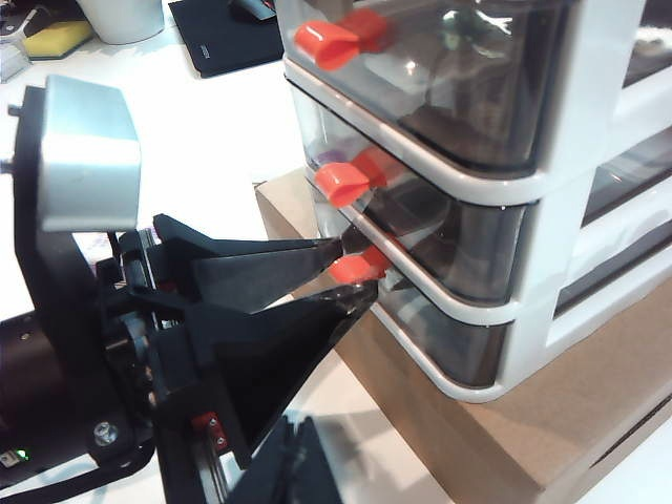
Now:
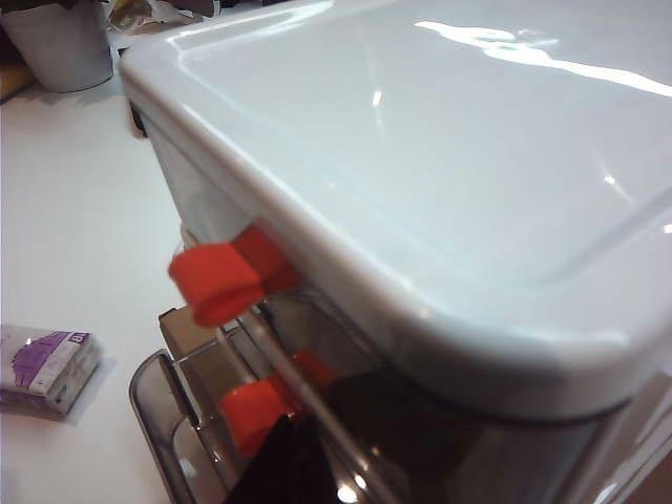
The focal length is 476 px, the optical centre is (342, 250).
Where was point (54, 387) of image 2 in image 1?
hidden
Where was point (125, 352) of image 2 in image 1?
hidden
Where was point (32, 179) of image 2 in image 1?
hidden
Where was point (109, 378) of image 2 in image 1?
hidden
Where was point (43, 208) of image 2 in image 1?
hidden
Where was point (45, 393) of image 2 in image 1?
hidden
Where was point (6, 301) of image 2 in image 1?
hidden
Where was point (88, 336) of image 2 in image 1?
hidden
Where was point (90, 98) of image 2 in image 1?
[147, 48]
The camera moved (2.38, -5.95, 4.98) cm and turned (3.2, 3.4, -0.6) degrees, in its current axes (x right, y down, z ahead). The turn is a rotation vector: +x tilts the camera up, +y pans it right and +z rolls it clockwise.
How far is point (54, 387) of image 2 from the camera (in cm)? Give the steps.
In image 1: hidden, so can't triangulate
Depth by eye ≈ 31.0 cm
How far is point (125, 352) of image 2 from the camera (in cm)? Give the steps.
In image 1: hidden, so can't triangulate
Depth by eye ≈ 36.6 cm
